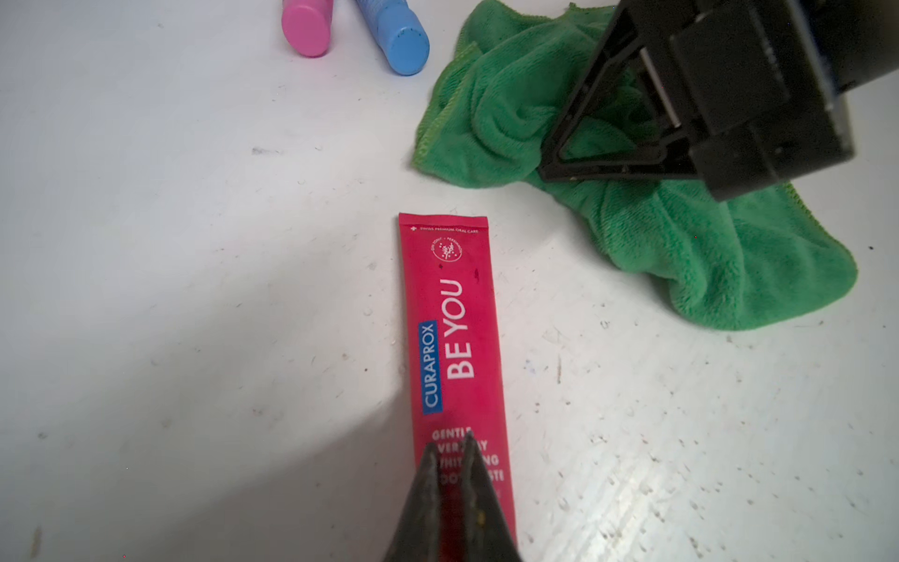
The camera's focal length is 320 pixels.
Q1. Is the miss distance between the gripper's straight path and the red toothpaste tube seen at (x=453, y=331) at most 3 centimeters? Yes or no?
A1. yes

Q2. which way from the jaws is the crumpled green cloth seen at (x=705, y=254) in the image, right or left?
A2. right

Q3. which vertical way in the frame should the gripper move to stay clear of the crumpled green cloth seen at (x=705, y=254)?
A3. down

